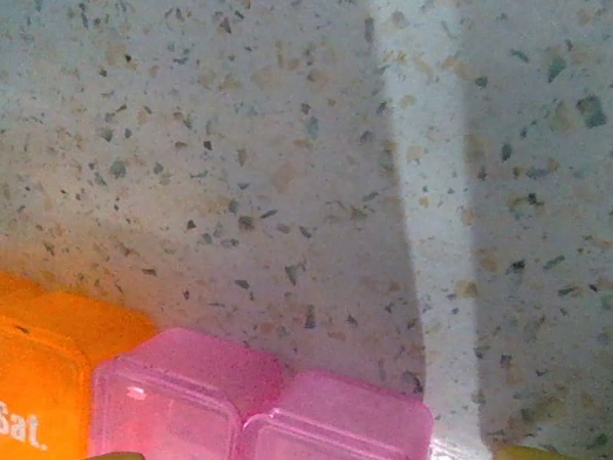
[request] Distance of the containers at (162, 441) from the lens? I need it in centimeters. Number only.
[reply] 8.5
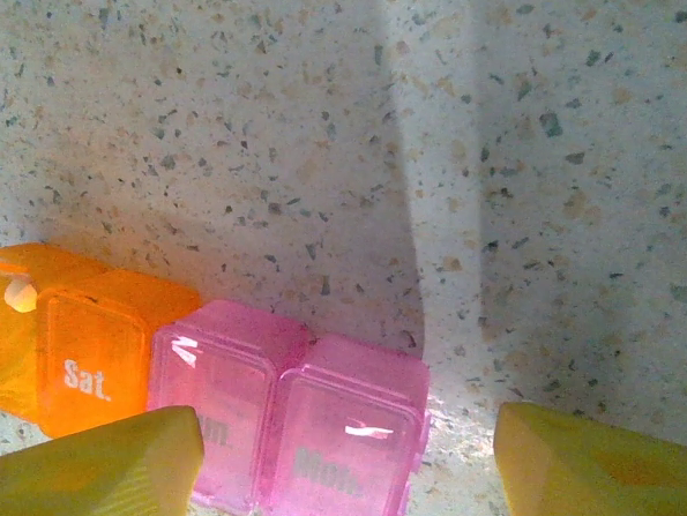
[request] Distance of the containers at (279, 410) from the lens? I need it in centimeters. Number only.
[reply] 8.6
